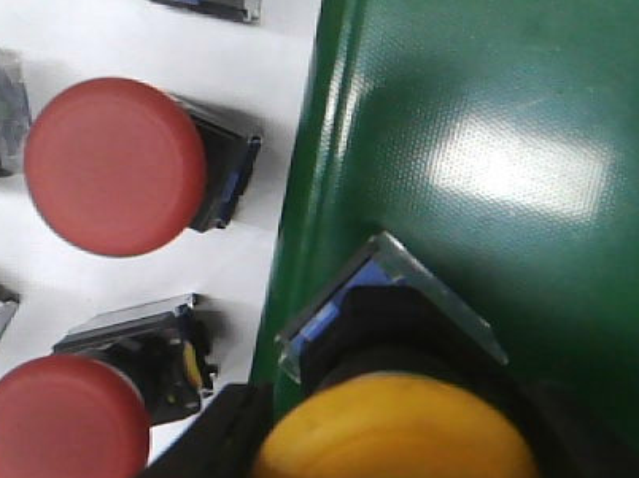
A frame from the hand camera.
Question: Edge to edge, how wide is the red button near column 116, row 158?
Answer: 0.037 metres

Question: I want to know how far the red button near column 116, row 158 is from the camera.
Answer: 0.164 metres

